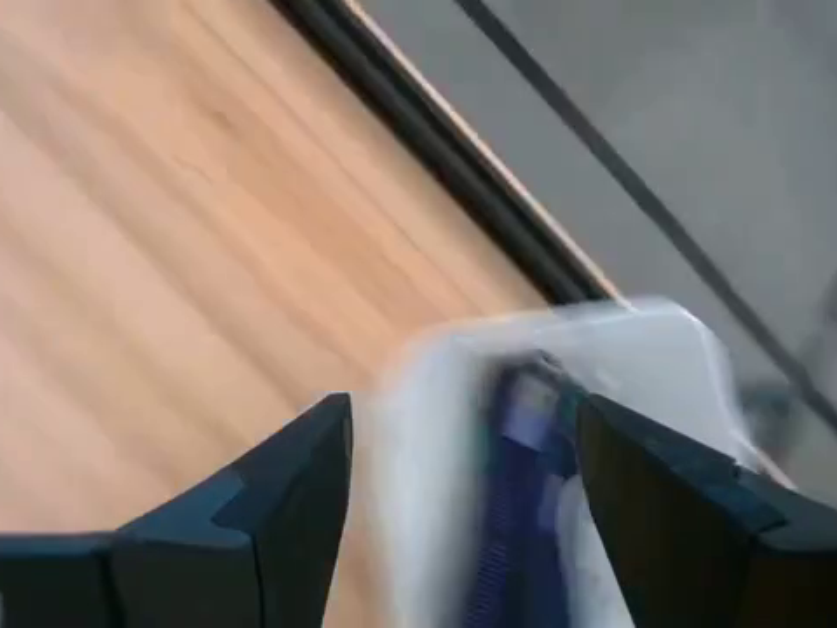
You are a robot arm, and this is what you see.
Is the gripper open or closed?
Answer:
Open
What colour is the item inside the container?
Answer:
Mostly dark blue
How much space is there between your fingertips and the white rounded-square plastic tray at (658, 356)?
Answer:
16.4 cm
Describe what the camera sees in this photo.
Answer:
A dark two-fingered gripper reaches in from the bottom of a blurry view, over a pale wooden surface. Between and behind its fingers is a white, round-cornered container with something dark blue inside. A black edge runs diagonally along the wood, with a grey area and a thin dark strip beyond it.
